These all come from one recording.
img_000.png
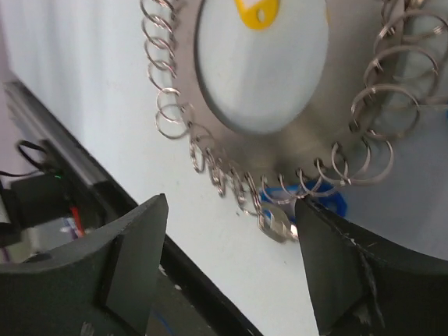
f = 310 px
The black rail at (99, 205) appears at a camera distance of 35.0 cm.
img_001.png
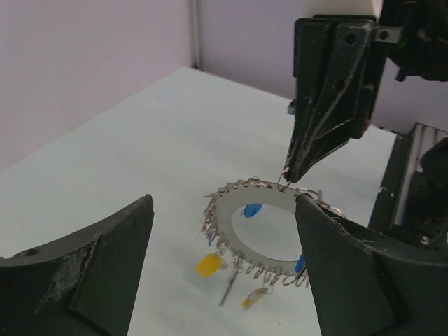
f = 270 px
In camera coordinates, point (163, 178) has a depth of 57.2 cm.
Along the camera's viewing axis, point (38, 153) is 61.2 cm out.
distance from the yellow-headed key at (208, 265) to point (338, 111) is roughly 24.5 cm
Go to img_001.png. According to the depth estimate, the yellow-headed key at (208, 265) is 35.7 cm from the camera.
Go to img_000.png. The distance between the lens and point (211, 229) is 22.2 cm.
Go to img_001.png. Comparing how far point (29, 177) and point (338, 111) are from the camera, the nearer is point (338, 111).
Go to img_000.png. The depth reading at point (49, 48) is 38.8 cm.
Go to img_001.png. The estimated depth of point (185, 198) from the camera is 53.6 cm.
